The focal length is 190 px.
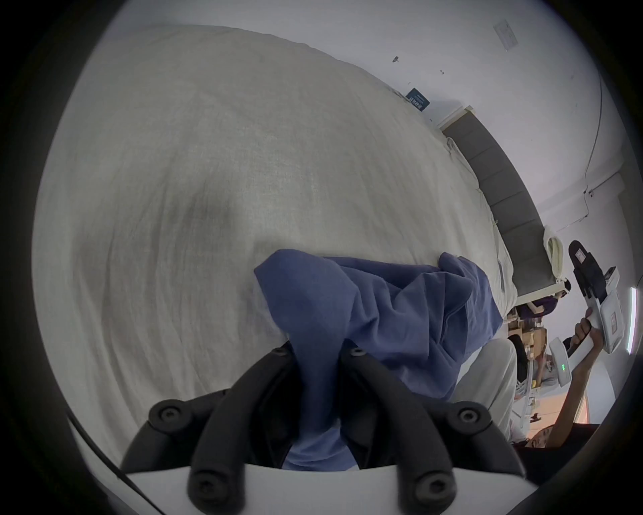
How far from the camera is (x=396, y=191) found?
242mm

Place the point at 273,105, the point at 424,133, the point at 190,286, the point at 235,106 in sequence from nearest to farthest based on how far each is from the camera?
the point at 190,286 < the point at 235,106 < the point at 273,105 < the point at 424,133

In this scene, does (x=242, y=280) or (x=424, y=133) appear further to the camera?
(x=424, y=133)

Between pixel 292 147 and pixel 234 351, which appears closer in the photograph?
pixel 234 351

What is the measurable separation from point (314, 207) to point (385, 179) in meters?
0.14

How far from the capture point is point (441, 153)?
560 mm

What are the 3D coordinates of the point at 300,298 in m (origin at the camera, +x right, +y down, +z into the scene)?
(-0.012, 0.022, 0.103)

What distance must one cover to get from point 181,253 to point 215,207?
38mm

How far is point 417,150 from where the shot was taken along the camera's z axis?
1.246ft

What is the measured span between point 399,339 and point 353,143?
0.784ft

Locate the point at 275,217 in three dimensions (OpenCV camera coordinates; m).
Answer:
(-0.034, -0.029, 0.133)

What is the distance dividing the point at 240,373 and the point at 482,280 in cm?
35.5

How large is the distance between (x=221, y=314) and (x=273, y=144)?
14.9 cm

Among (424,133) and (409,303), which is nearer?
(409,303)

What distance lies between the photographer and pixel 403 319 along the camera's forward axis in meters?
0.14

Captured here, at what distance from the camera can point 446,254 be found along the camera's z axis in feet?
0.82

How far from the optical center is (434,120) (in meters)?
0.93

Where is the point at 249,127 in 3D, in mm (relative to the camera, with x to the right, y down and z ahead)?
(-69, -123, 144)

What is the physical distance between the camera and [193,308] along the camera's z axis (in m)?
0.09

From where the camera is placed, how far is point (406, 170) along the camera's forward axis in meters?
0.29

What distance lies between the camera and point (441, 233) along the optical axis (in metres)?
0.29

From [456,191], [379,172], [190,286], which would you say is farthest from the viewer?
[456,191]

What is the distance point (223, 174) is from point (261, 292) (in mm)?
91
